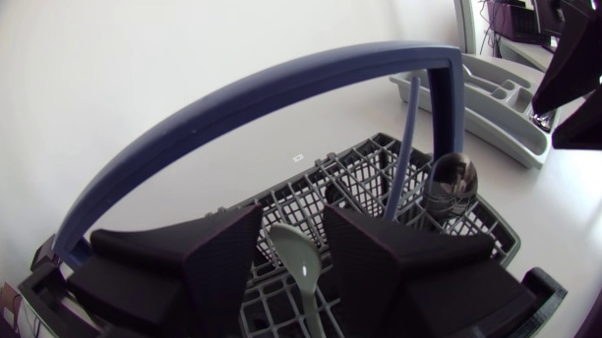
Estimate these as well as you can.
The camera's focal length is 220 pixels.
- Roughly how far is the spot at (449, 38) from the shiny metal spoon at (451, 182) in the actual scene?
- 1.193 meters
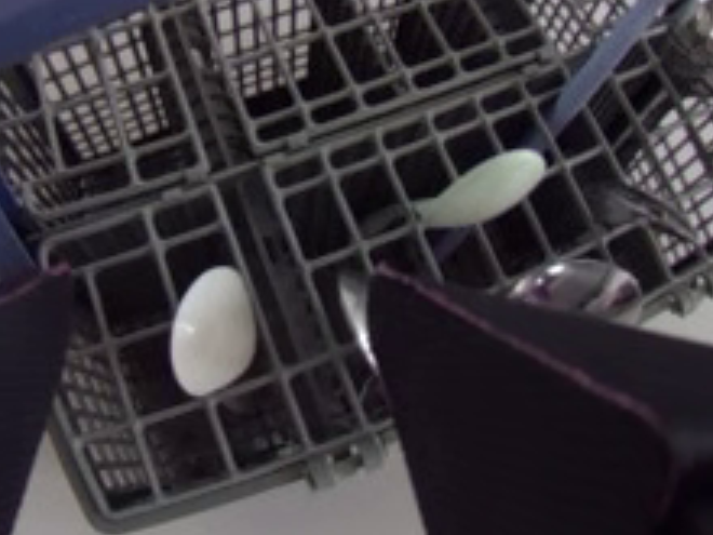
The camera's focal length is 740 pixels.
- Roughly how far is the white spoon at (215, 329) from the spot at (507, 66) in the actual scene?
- 0.104 meters
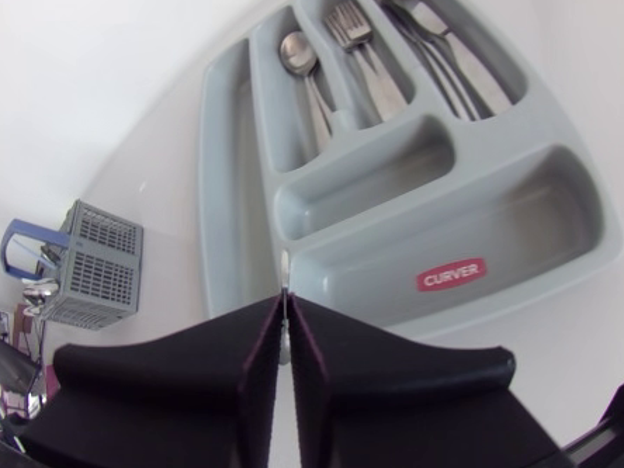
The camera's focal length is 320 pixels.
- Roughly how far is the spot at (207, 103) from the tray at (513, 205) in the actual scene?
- 0.320 meters
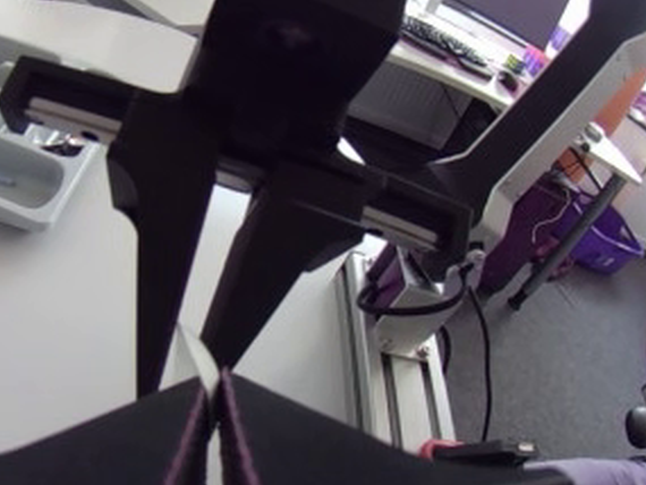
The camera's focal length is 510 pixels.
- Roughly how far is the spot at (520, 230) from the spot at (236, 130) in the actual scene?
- 1.730 meters
